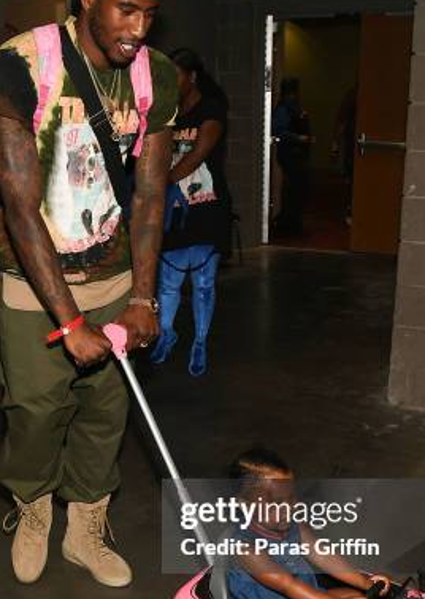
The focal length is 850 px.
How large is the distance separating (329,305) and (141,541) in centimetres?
402

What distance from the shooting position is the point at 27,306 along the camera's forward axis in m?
2.72

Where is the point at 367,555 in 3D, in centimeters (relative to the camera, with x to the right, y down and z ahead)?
(61, 100, 325)

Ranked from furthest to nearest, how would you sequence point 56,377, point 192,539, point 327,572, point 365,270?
point 365,270, point 192,539, point 56,377, point 327,572

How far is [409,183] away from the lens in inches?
178

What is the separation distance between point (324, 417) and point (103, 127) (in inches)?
97.1

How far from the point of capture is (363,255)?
30.1 feet

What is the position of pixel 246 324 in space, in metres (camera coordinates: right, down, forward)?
(0.26, 0.19, 6.45)

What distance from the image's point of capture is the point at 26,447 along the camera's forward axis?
282cm

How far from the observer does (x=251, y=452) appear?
2244 mm

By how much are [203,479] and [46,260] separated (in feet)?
5.64

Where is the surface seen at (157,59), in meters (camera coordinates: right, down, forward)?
(-0.18, -0.77, 2.78)

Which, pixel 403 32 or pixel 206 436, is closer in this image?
pixel 206 436

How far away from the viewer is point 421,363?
4.68m

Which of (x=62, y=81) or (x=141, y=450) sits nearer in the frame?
(x=62, y=81)

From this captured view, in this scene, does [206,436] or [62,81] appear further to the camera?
[206,436]

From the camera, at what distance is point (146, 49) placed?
2.76 metres

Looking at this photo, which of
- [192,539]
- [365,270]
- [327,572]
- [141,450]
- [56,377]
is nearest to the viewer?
[327,572]

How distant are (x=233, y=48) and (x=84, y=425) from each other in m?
6.85

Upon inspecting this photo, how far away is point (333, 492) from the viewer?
371 cm

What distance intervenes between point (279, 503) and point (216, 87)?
3.22 meters

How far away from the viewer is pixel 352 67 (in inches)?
655

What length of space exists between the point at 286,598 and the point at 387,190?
7.21 meters
